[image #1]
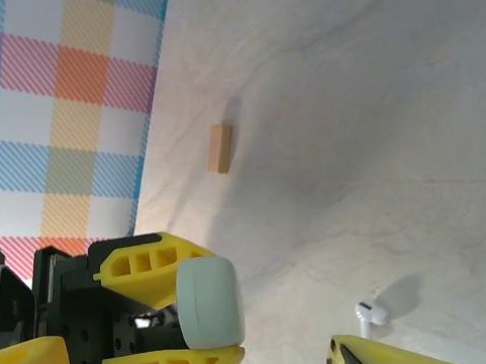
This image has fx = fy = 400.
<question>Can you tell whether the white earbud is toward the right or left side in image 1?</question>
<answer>right</answer>
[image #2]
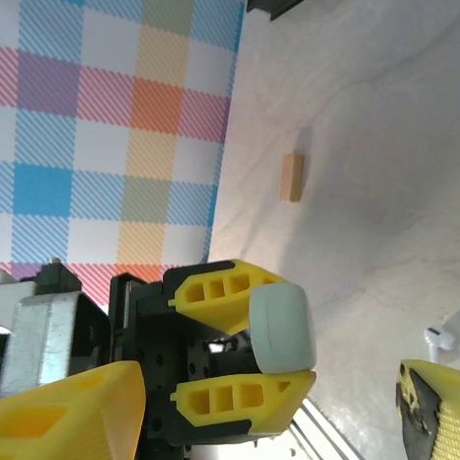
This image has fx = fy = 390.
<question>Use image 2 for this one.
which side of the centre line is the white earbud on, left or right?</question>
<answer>right</answer>
